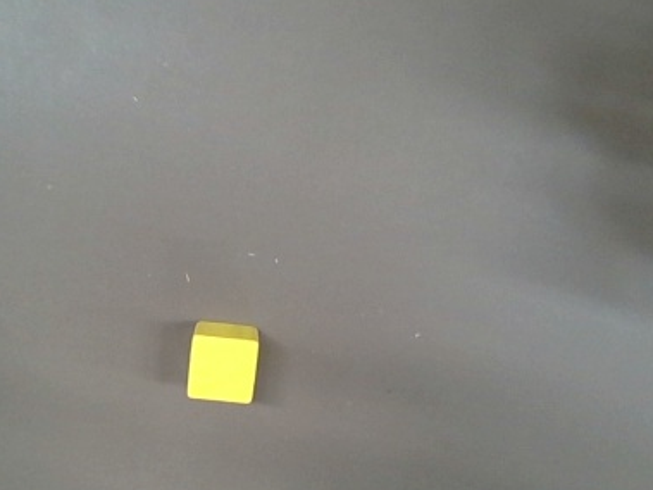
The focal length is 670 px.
Estimate the distance between the camera and the block near column 221, row 363. Tell me briefly.

Estimated at 49 cm.

Find the depth of point column 45, row 447. Answer in a sentence.

I'd estimate 53 cm.

Does point column 472, row 458 or point column 90, row 94 sit farther from the camera? Answer in a sentence.

Point column 472, row 458 is farther.

Please estimate how far the block near column 221, row 363 lies from point column 90, row 94. Tell me briefly.

23 cm or so.

Say the depth of point column 333, row 242. Tell me briefly.

Maybe 54 cm.

Distance of point column 221, row 257 relative to point column 333, row 242? Tell me briefly.

Somewhere around 9 cm.

